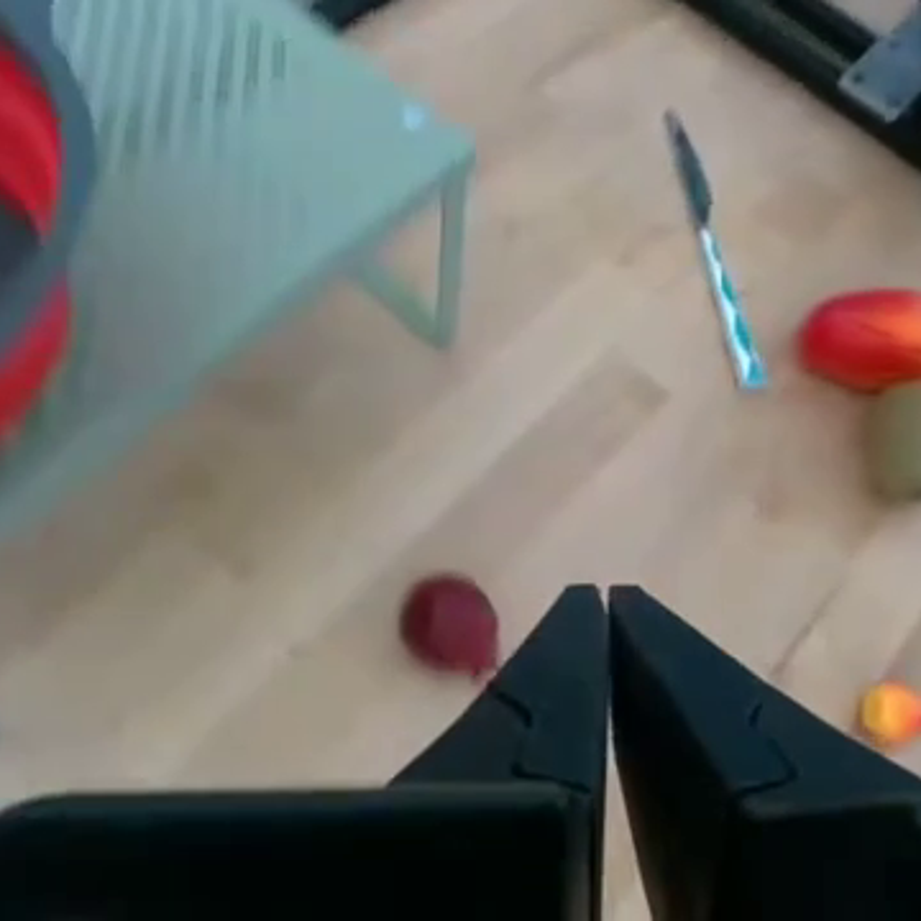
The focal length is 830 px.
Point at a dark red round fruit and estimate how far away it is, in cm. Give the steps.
Position in the image: (451, 625)
Edges: (400, 626), (497, 626)
Size in pixels = 497 - 400 = 97 px
Actual size ≈ 4.6 cm
Depth = focal length · actual size / size in pixels = 830 · 4.6 / 97 = 39.4 cm
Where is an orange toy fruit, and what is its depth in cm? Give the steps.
Position in the image: (889, 336)
Edges: (900, 290), (907, 379)
Size in pixels = √((907 - 900)² + (379 - 290)²) = 89 px
Actual size ≈ 5.3 cm
Depth = focal length · actual size / size in pixels = 830 · 5.3 / 89 = 49.4 cm
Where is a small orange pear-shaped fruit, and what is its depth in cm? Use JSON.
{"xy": [894, 712], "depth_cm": 42.0}
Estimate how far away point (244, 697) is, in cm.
40.2
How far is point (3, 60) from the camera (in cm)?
25.7
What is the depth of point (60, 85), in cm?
23.7
